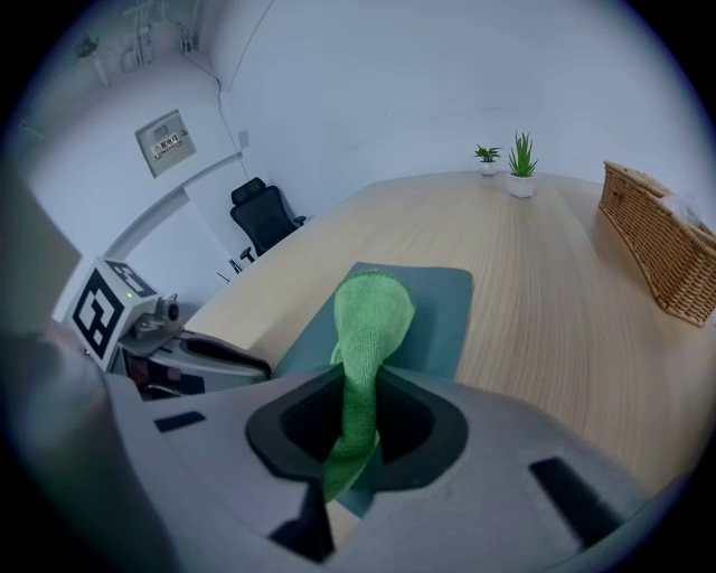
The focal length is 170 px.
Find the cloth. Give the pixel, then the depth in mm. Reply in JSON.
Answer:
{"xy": [369, 319], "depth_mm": 100}

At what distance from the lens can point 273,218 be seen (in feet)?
4.95

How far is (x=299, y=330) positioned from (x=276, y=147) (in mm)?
1578

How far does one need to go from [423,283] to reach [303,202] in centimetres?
151.6

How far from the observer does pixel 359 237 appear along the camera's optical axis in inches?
13.42

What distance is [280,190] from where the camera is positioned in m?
1.51

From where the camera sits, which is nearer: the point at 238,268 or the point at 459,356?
the point at 459,356

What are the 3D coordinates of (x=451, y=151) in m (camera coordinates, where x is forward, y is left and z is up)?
(0.514, -0.359, 0.505)

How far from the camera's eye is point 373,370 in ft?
0.29

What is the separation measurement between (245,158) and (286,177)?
638mm

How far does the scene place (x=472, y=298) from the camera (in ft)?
0.49

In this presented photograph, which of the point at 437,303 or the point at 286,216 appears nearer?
the point at 437,303

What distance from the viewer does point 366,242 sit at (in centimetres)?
31.7

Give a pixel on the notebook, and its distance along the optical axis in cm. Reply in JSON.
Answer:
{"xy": [436, 308], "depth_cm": 14.7}

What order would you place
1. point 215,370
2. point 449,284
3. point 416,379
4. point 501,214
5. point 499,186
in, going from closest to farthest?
point 416,379 < point 215,370 < point 449,284 < point 501,214 < point 499,186

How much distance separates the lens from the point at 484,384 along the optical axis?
0.310ft

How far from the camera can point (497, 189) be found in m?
0.32

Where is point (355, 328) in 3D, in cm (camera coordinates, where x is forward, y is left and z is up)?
(9.8, 0.3, -2.9)

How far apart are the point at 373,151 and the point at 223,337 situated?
93.6cm
